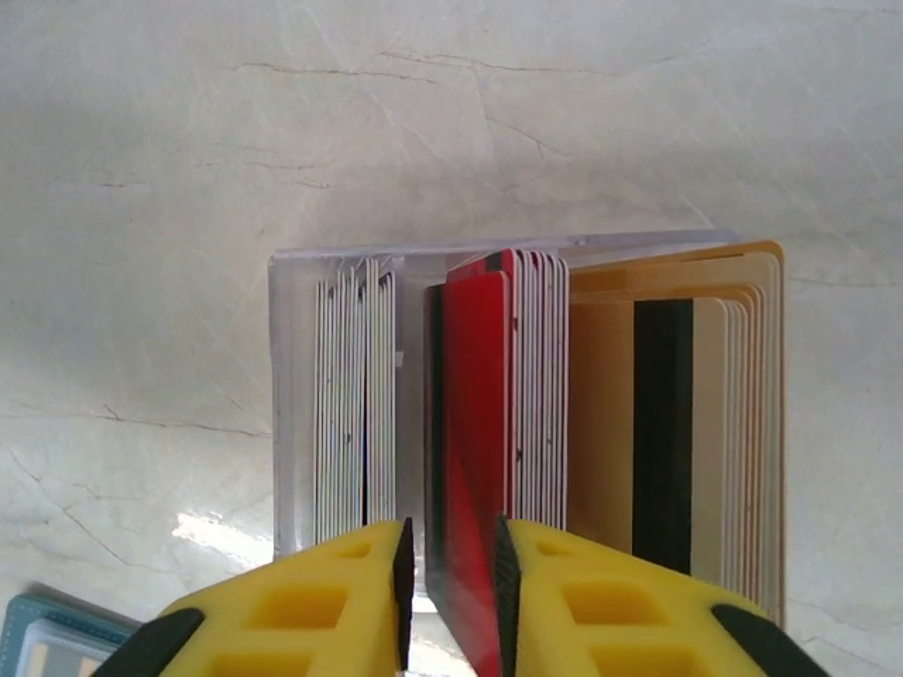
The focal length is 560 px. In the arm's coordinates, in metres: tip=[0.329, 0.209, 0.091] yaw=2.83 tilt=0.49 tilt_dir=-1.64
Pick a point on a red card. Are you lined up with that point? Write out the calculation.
Red card: at (473, 452)
Going straight down, the gripper lands at: (466, 510)
Error right in the picture ≈ 0.002 m
Error up in the picture ≈ 0.012 m
Picture right, in the arm's axes = (cos(yaw), sin(yaw)) = (cos(2.83), sin(2.83)) = (-0.952, 0.307)
Picture up, in the arm's axes = (-sin(yaw), cos(yaw)) = (-0.307, -0.952)
Move = error right × picture right + error up × picture up = 0.002 × (-0.952, 0.307) + 0.012 × (-0.307, -0.952) = (-0.006, -0.011) m
New position = tip + move = (0.329, 0.209) + (-0.006, -0.011) = (0.323, 0.198) m
Distance to move = √((-0.006)² + (-0.011)²) = 0.013 m
Lined up (within 0.02 m)? 0.013 < 0.02, so yes
